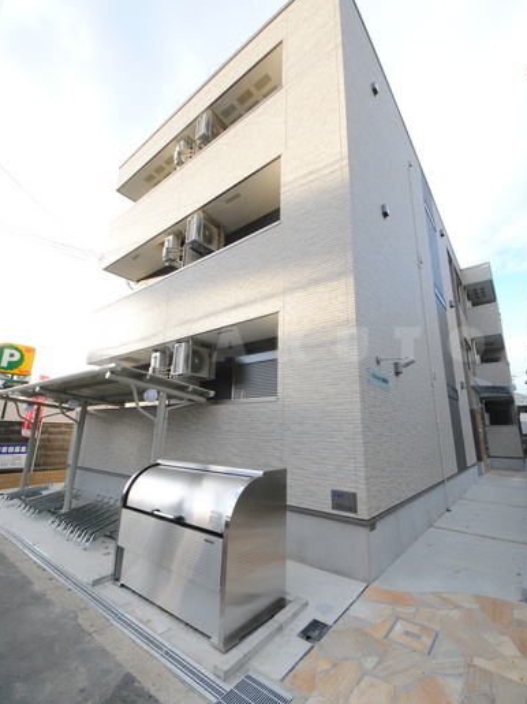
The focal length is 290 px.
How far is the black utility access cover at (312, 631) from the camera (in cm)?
213.8
